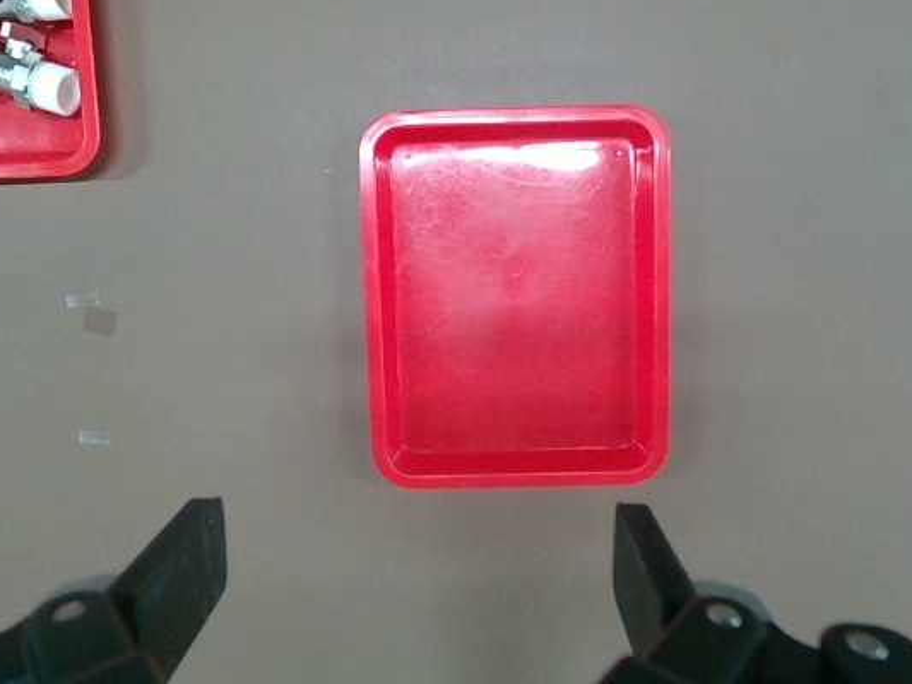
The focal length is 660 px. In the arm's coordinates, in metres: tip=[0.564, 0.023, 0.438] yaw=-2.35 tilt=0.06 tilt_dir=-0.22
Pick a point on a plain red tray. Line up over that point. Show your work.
Plain red tray: pixel (517, 293)
Where the gripper would land: (468, 309)
Gap right in the picture ≈ 0.045 m
Gap up in the picture ≈ 0.015 m
Picture right, in the arm's axes = (cos(yaw), sin(yaw)) = (cos(-2.35), sin(-2.35)) = (-0.703, -0.711)
Picture up, in the arm's axes = (-sin(yaw), cos(yaw)) = (0.711, -0.703)
Move = gap right × picture right + gap up × picture up = 0.045 × (-0.703, -0.711) + 0.015 × (0.711, -0.703) = (-0.021, -0.043) m
Goal = tip + move = (0.564, 0.023) + (-0.021, -0.043) = (0.543, -0.020) m
Length of the move = √((-0.021)² + (-0.043)²) = 0.048 m
Already lined up (within 0.02 m)? 0.048 ≥ 0.02, so no
